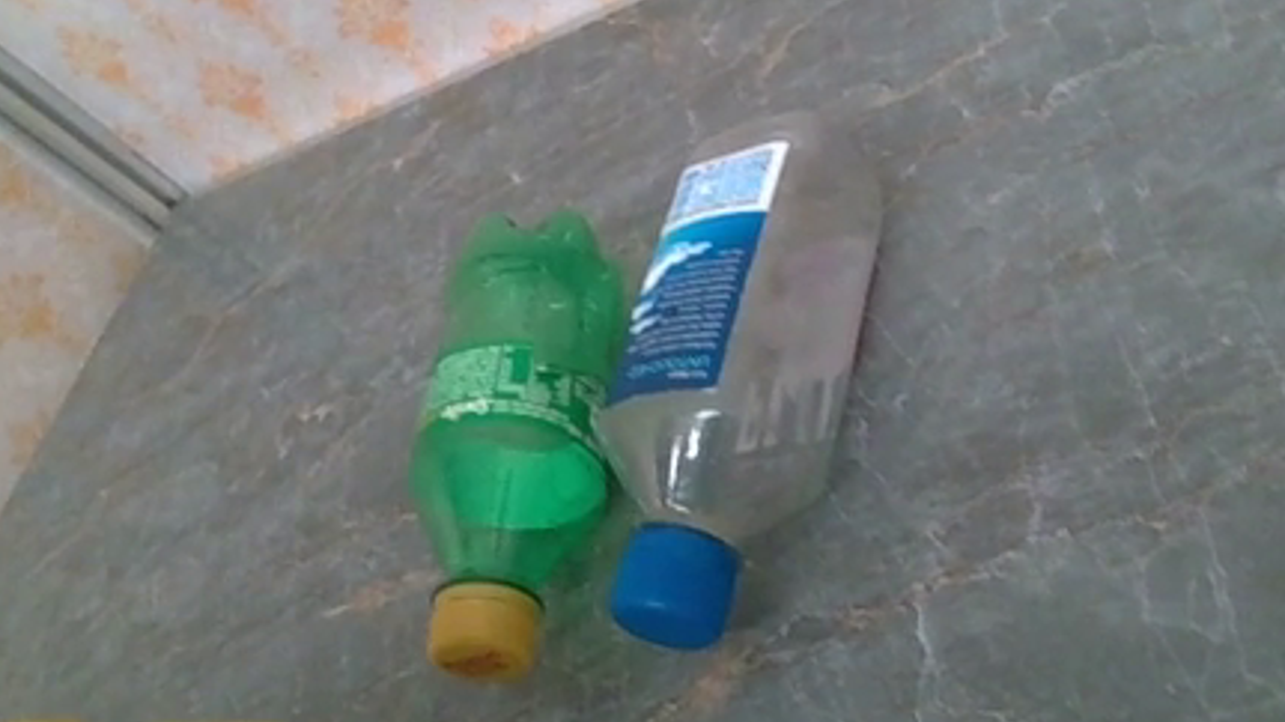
| width (the blue cap at pixel 672,592) (inches) | 1.1 |
| the green bottle at pixel 508,460 depth (from camera) (inches) | 13.4 |
